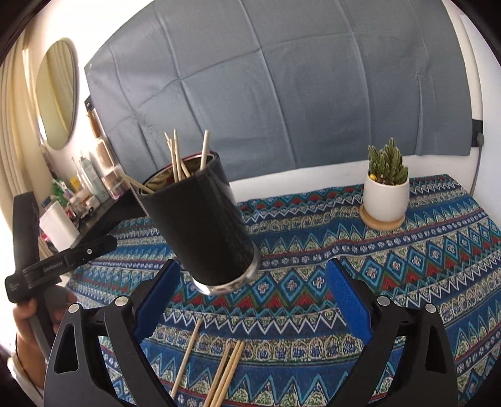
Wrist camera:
<question>If you kept only the pixel columns with index above width / 2, would the potted plant at pixel (387,181) still be visible?</question>
<answer>yes</answer>
<question>Left or right: which direction should I push the plant pot at pixel (387,202) to close its gap with the photo's centre line?</question>
<answer>left</answer>
<question>To push the potted plant at pixel (387,181) off the nearer of the photo's left and right edges, which side of it do I poke, left or right?</question>
<answer>left</answer>
